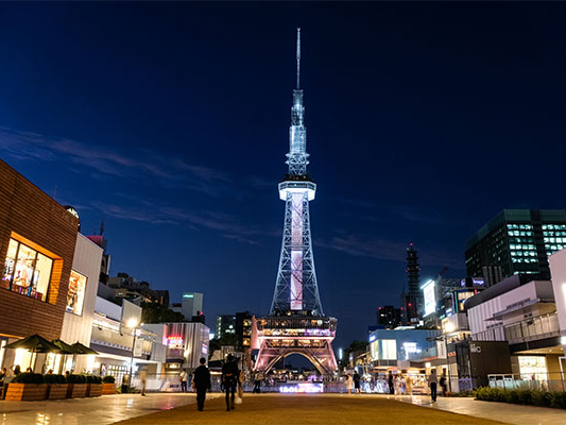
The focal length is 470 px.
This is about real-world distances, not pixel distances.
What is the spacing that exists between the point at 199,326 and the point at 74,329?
149 ft

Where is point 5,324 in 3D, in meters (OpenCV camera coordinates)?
(-14.60, 5.91, 25.38)

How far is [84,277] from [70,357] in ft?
19.0

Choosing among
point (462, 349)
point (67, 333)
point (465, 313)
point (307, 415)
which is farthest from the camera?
point (465, 313)

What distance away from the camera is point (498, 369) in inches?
1641

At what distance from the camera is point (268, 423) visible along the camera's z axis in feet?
41.7

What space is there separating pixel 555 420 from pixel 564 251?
22739 millimetres

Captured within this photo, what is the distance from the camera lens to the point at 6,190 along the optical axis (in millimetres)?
25301

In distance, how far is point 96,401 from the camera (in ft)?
77.6

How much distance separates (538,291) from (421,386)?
2308 cm

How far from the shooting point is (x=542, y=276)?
1965 inches

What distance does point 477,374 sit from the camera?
41.4 meters

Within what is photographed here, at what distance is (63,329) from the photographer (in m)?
32.8

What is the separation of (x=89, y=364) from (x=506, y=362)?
3679cm

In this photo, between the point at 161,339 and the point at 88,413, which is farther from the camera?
the point at 161,339

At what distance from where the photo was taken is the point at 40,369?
29.4m

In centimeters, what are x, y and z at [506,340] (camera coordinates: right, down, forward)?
(2201, 1262, 4597)

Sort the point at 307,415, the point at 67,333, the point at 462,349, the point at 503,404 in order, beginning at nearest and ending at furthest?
the point at 307,415
the point at 503,404
the point at 67,333
the point at 462,349

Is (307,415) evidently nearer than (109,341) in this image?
Yes

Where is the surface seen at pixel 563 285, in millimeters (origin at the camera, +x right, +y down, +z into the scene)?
(20860, 5410, 34532)

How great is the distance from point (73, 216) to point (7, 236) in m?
8.10

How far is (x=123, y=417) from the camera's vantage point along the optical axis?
1519 centimetres

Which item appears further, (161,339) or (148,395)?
(161,339)
